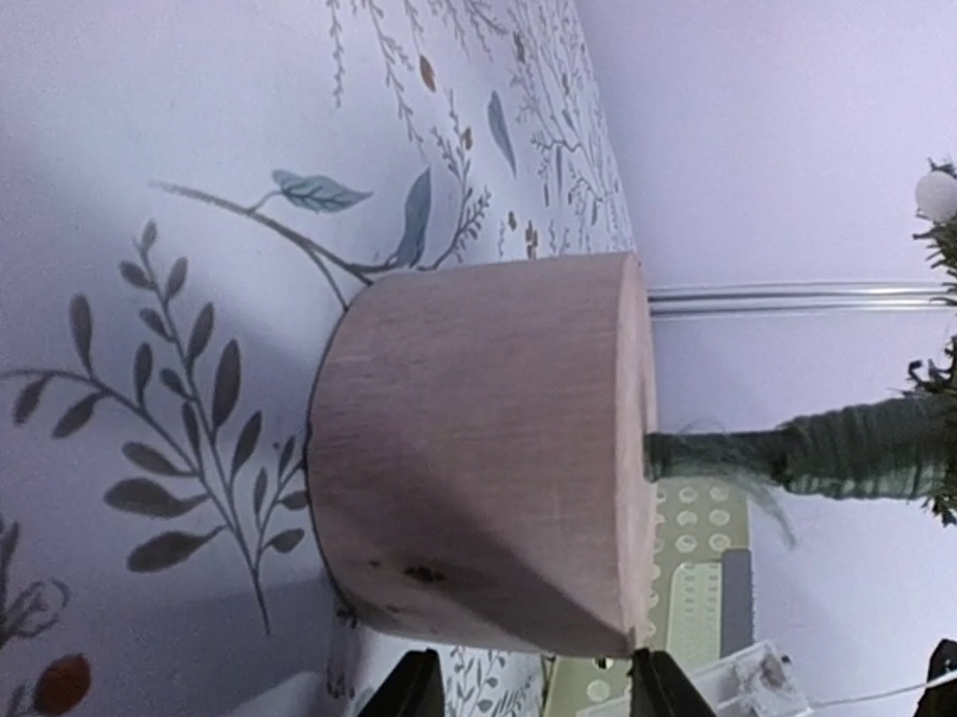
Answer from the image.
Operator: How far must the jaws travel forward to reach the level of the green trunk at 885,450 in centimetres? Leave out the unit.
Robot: 0.9
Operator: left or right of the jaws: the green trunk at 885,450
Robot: right
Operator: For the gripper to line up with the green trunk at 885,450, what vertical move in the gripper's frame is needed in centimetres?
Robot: 4.1 up
